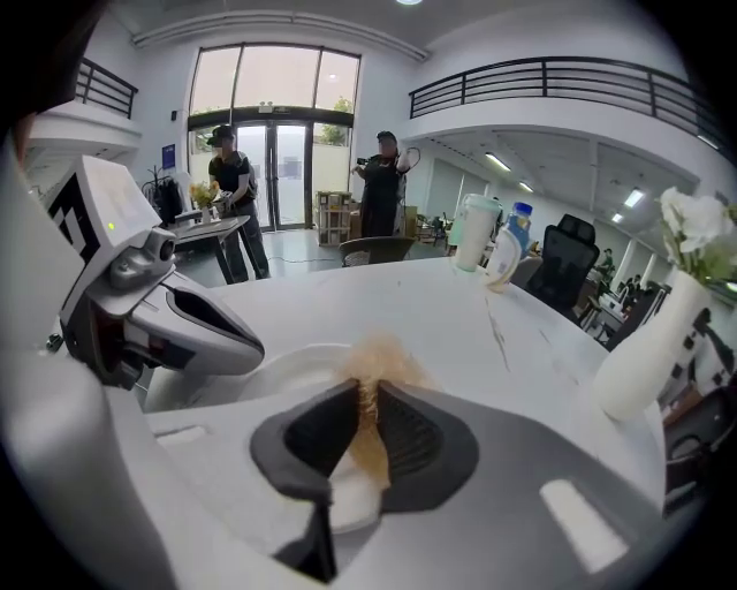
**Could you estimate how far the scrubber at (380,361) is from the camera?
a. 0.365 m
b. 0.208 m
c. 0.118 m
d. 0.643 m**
c. 0.118 m

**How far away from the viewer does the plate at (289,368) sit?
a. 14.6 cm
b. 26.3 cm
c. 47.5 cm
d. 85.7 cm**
a. 14.6 cm

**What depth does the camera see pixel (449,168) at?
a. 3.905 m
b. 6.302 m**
a. 3.905 m

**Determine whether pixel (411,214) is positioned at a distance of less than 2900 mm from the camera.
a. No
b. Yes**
a. No

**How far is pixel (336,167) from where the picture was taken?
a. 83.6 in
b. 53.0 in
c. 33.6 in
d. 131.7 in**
d. 131.7 in

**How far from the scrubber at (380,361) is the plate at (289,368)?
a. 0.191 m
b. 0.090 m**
b. 0.090 m

